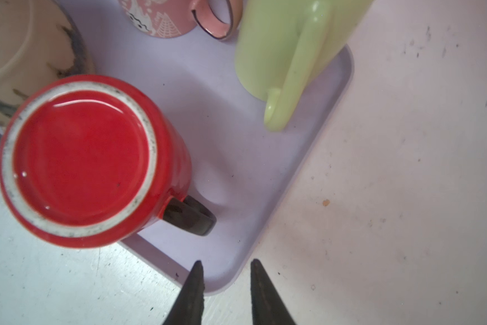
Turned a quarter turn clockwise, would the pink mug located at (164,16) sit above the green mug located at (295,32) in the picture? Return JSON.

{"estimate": "yes"}

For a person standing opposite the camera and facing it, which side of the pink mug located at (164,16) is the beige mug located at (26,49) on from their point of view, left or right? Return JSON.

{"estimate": "right"}

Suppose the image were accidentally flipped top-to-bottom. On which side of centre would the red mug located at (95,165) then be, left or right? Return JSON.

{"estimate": "left"}

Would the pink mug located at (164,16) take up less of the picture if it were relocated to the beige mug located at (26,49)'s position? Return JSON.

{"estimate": "no"}

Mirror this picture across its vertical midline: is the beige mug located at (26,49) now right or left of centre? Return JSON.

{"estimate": "right"}

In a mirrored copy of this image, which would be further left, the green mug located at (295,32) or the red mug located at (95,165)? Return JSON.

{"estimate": "the green mug"}

